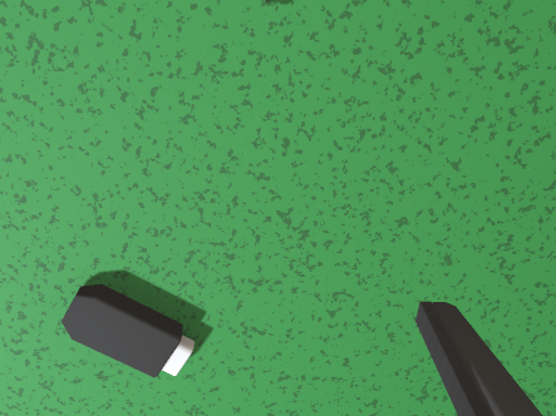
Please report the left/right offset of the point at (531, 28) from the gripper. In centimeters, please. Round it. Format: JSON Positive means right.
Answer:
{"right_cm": 10}
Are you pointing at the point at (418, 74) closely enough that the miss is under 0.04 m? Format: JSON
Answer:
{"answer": false}
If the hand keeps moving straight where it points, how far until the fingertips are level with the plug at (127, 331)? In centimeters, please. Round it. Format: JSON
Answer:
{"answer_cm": 7}
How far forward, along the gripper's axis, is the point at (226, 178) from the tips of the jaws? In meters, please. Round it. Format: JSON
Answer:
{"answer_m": 0.08}
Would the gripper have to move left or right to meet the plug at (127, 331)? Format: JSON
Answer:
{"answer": "left"}
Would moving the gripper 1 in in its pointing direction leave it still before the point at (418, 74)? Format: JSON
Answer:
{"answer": true}
